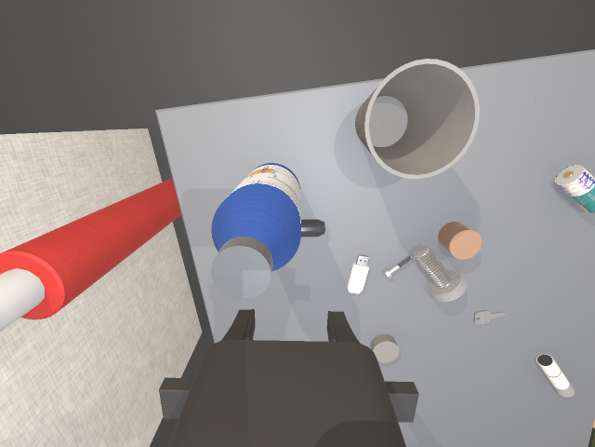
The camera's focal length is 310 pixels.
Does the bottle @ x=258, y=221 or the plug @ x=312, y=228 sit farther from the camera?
The plug.
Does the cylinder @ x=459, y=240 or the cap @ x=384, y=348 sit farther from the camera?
The cap.
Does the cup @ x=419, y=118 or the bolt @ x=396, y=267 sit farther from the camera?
The bolt.
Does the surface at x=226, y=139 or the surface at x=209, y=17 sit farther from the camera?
The surface at x=209, y=17.
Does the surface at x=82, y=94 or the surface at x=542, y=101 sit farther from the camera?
The surface at x=82, y=94.
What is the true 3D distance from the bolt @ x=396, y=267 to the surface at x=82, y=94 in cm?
103.1 cm.
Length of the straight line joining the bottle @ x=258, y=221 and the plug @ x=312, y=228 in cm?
15.7 cm.
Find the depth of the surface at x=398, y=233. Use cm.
35.2 cm.
